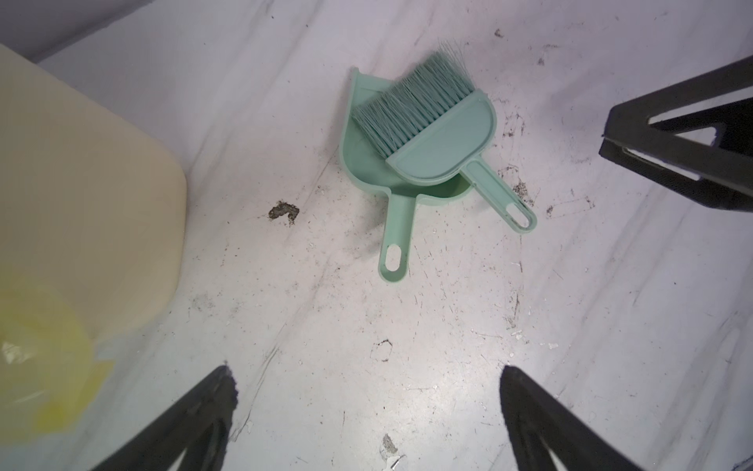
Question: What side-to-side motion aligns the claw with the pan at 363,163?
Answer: Left 4 millimeters.

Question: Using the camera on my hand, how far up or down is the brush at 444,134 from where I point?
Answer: Up 50 millimeters.

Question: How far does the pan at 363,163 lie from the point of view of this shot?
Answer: Approx. 283 millimeters.

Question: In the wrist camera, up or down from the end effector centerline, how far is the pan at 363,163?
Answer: Up 22 millimeters.

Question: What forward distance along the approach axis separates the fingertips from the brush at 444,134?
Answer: Approx. 218 millimeters.

